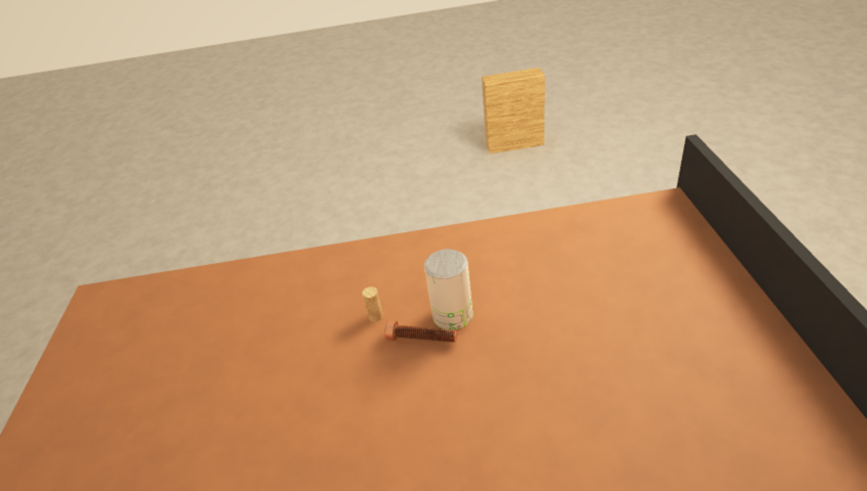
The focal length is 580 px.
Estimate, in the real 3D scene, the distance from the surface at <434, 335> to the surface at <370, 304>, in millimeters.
117
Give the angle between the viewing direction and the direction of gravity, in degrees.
51
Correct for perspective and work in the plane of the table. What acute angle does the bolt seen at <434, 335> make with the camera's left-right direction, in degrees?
12
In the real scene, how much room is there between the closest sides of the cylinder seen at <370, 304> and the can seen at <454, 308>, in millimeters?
85
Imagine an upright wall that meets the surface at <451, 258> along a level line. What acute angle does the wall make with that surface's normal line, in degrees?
0
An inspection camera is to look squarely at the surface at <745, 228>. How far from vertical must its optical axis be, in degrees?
90
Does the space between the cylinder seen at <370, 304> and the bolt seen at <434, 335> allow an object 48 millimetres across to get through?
no
